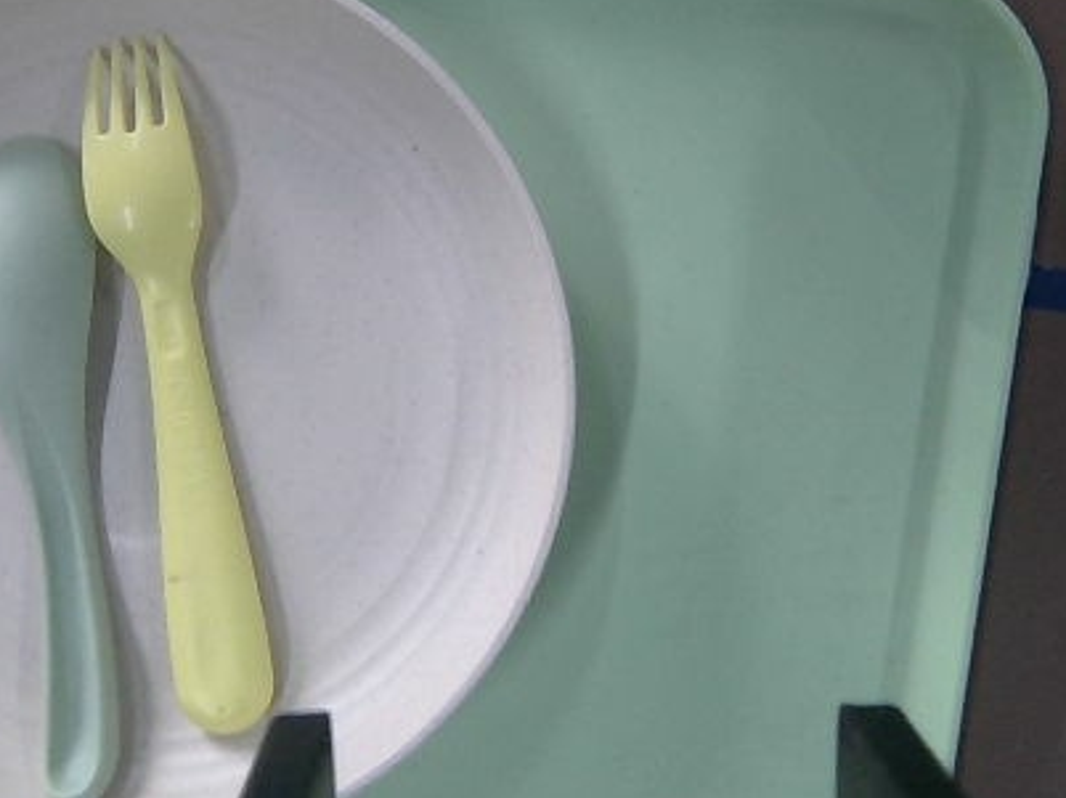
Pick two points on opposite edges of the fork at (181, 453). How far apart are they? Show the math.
True size ≈ 14.8 cm
Edge pixels: (120, 40), (223, 732)
Size in pixels = √((223 − 120)² + (732 − 40)²) = 700 px
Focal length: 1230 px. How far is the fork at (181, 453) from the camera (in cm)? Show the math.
Depth = focal length × true size ÷ size in pixels = 1230 × 14.8 ÷ 700 = 26.0 cm
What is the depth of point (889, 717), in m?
0.16
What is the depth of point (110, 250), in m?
0.26
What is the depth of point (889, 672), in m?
0.27
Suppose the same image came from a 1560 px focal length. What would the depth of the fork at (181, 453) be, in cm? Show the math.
Depth = focal length × true size ÷ size in pixels = 1560 × 14.8 ÷ 700 = 33.0 cm
